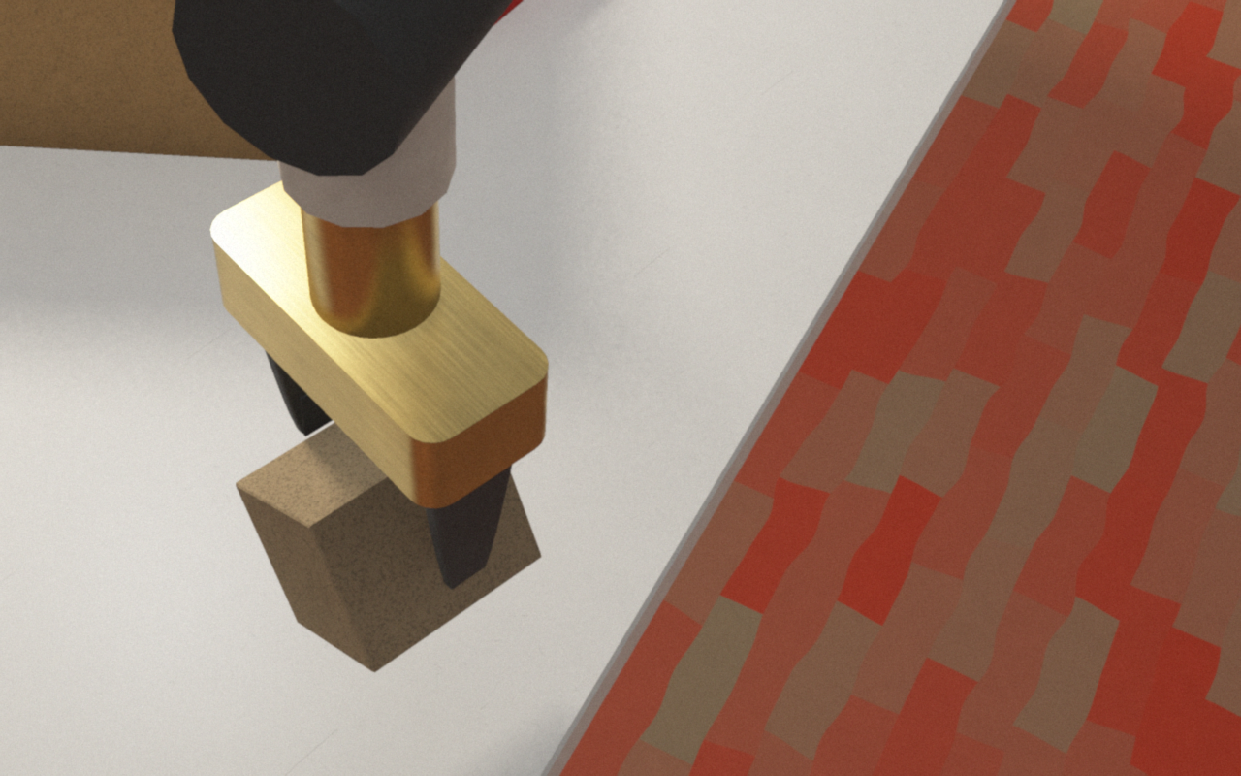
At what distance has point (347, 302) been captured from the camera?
0.62 meters

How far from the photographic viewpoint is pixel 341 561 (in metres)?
0.71

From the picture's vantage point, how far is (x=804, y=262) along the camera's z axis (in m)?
1.02

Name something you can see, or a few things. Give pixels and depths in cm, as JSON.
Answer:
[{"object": "box", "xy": [365, 549], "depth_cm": 71.5}]

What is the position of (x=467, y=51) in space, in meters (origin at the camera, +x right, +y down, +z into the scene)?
(-0.045, -0.100, 0.551)

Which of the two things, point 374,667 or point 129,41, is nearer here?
point 374,667

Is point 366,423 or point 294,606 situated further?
point 294,606

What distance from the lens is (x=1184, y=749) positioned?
1.85 meters

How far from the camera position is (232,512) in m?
0.88

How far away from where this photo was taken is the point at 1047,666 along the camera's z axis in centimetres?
189.5

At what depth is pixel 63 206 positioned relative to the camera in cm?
99.8

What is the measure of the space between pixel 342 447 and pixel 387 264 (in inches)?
6.21

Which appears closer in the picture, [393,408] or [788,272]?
[393,408]

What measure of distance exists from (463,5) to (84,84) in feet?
1.70

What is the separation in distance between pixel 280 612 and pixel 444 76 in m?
0.38

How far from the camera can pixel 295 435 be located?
915mm

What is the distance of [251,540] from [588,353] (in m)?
0.20

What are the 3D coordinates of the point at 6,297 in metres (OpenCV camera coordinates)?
(-0.316, -0.047, 0.954)
